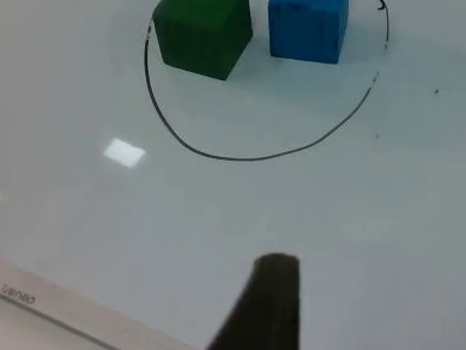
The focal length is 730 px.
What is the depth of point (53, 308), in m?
0.402
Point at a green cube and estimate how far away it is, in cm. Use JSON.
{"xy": [204, 23], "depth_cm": 47.3}
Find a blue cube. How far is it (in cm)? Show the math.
Pixel: (308, 10)
Edge pixels: (268, 6), (346, 15)
Size in the image = √((346 − 268)² + (15 − 6)²) = 79 px
Physical size ≈ 5.2 cm
Depth = focal length × physical size / size in the image = 730 × 5.2 / 79 = 48.1 cm
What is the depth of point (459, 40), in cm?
52.9
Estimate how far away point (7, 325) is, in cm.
39.9
